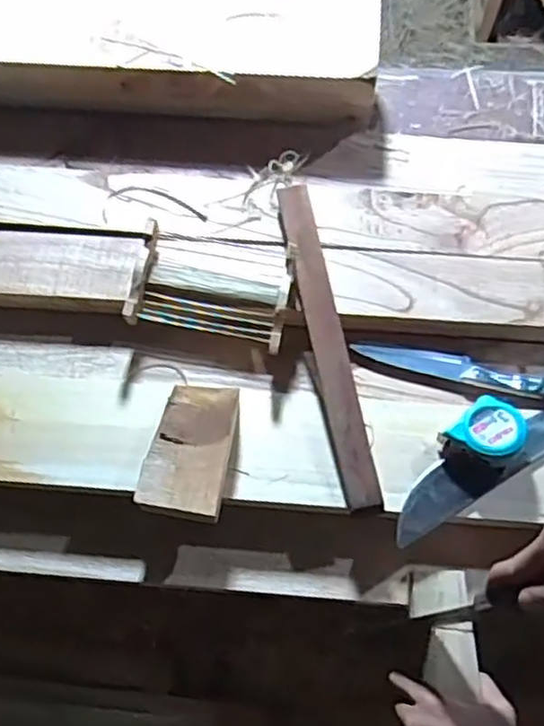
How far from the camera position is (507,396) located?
654 millimetres

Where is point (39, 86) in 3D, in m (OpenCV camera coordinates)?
(-0.241, -0.282, 0.696)

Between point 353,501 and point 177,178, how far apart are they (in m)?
0.365

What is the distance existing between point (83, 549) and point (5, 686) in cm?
29.3

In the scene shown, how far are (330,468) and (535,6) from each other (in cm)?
137.8

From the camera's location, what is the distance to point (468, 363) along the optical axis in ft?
2.176

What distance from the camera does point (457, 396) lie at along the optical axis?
0.657m

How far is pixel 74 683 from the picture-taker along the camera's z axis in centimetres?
78.9

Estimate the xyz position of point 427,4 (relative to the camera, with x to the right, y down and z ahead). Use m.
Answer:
(0.356, -0.830, 1.673)

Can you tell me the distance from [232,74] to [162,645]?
668 mm

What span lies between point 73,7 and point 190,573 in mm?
580

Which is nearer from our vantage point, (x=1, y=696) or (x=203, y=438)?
(x=203, y=438)

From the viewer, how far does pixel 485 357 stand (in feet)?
2.242

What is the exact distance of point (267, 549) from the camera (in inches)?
24.93

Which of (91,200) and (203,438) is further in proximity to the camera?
(91,200)

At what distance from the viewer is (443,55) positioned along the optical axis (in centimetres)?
164.2

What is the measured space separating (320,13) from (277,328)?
1.071 feet

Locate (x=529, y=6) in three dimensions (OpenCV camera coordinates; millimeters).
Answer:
(547, -764, 1566)

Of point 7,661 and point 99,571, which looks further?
point 7,661

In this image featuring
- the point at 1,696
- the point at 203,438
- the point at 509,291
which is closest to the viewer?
the point at 203,438

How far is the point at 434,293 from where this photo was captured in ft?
2.188

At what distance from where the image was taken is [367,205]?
0.702m

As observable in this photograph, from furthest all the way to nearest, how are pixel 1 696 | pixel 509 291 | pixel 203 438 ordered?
1. pixel 1 696
2. pixel 509 291
3. pixel 203 438
